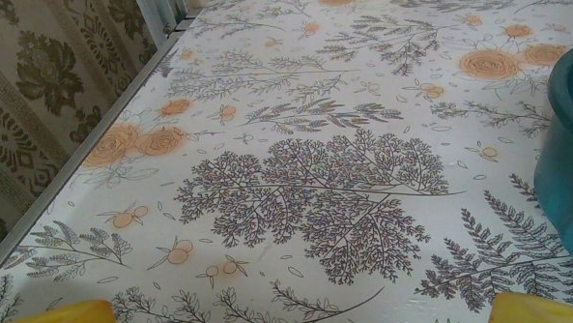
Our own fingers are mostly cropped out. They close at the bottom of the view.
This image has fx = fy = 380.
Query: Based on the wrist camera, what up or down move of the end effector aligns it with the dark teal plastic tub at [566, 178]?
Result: 0.008 m up
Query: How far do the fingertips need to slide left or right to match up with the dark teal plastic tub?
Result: 0.106 m to the right
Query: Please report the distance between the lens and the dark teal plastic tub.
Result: 0.147 m
